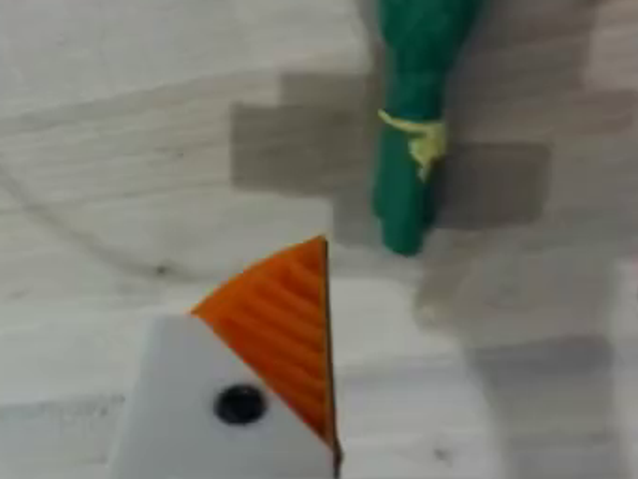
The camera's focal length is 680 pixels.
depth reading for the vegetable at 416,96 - 0.22 m.
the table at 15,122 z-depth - 0.26 m.
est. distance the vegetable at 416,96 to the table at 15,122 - 0.15 m.
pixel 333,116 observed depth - 0.25 m.
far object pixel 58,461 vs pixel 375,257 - Pixel 58,461.
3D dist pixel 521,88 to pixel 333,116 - 0.07 m.
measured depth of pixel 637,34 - 0.23 m.
